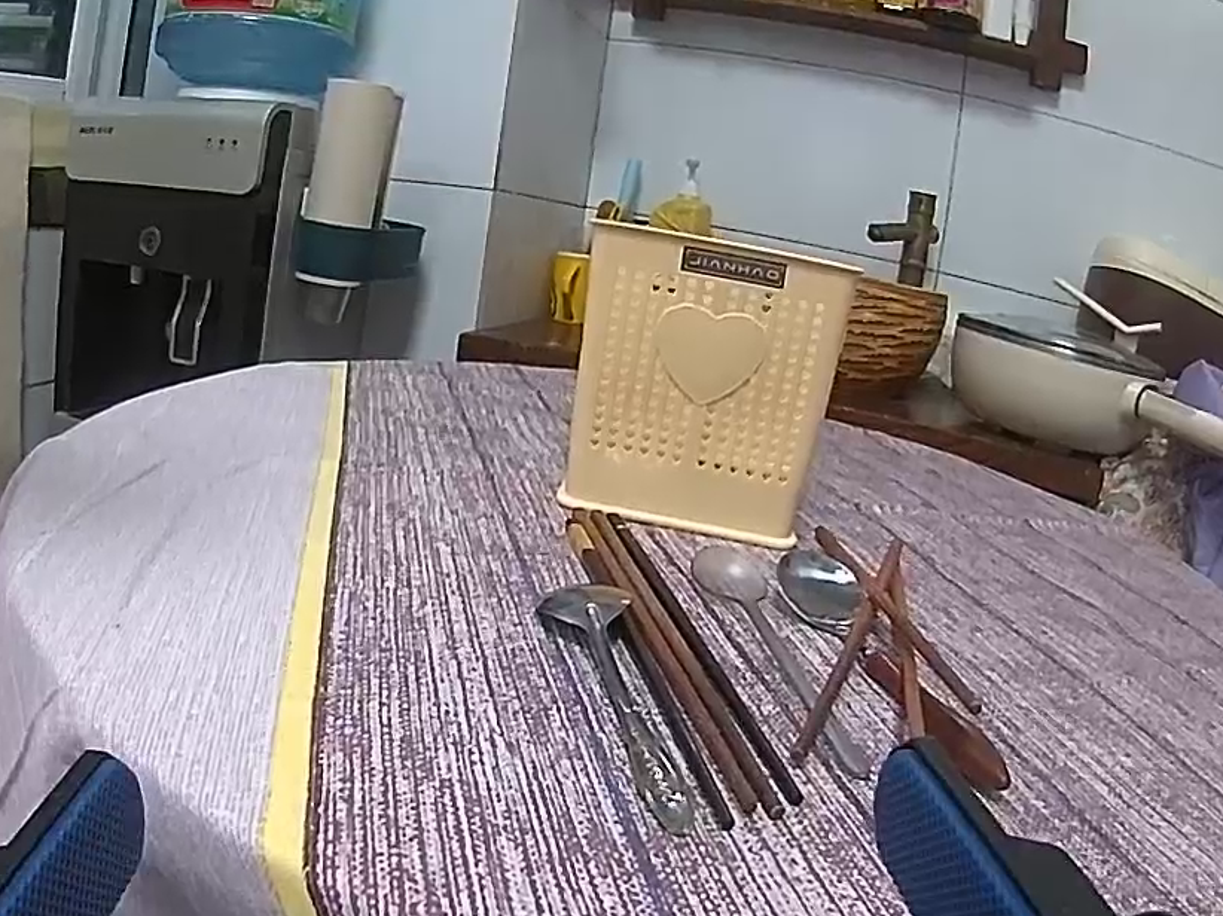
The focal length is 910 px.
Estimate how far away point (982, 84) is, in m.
1.199
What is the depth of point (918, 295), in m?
1.002
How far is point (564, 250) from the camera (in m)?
1.410
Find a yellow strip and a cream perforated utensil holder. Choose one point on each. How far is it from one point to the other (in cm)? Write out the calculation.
Yellow strip: pixel (302, 659), depth ≈ 29.7 cm
Cream perforated utensil holder: pixel (708, 350), depth ≈ 45.2 cm
Gap in the image plane ≈ 21.3 cm
Depth gap = 45.2 - 29.7 = 15.5 cm
Straight-line distance = √(gap in the image plane² + depth gap²) = √(21.3² + 15.5²) = 26.3 cm
